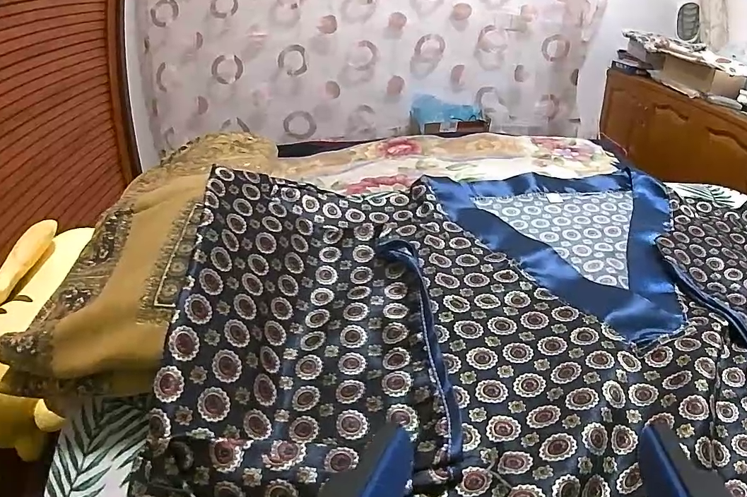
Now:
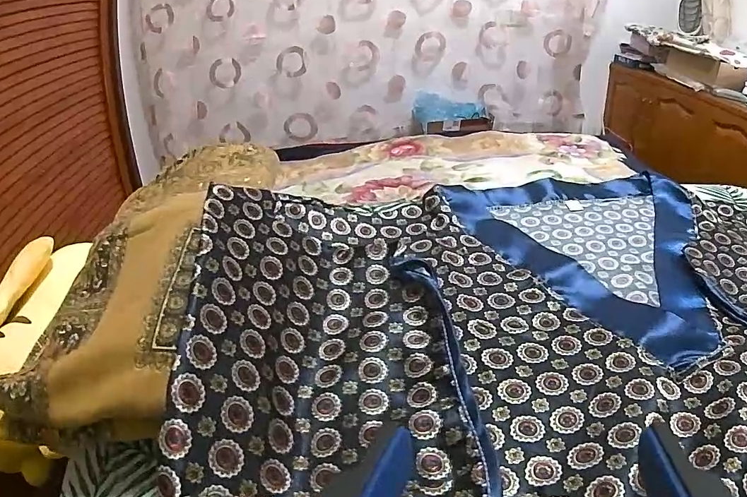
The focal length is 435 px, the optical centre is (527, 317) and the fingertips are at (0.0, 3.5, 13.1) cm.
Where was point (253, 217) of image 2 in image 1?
[251, 197]
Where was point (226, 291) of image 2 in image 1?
[223, 259]
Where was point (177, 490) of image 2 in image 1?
[167, 431]
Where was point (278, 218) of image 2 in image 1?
[274, 200]
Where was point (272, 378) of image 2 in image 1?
[261, 339]
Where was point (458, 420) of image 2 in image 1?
[427, 380]
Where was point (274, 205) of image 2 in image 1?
[271, 188]
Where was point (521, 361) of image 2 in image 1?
[490, 333]
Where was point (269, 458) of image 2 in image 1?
[253, 408]
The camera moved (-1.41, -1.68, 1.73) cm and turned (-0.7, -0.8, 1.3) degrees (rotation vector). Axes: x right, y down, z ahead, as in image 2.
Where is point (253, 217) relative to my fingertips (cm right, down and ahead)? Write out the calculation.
Match in image 1: (251, 197)
Lens distortion: too large to triangulate
Depth ≈ 22.3 cm
Right of the camera ≈ -16.8 cm
Down from the camera ≈ -6.2 cm
Offset = (right, down, depth) - fingertips = (-16.8, -6.2, 22.3) - (0.0, 3.5, 13.1) = (-16.8, -9.7, 9.2) cm
Between the fingers? no
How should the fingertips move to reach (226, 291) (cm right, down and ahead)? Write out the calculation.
Match in image 1: (223, 259)
Lens distortion: too large to triangulate
Depth ≈ 17.5 cm
Right of the camera ≈ -14.7 cm
Down from the camera ≈ -1.3 cm
Offset = (right, down, depth) - fingertips = (-14.7, -1.3, 17.5) - (0.0, 3.5, 13.1) = (-14.7, -4.8, 4.4) cm
Between the fingers? no
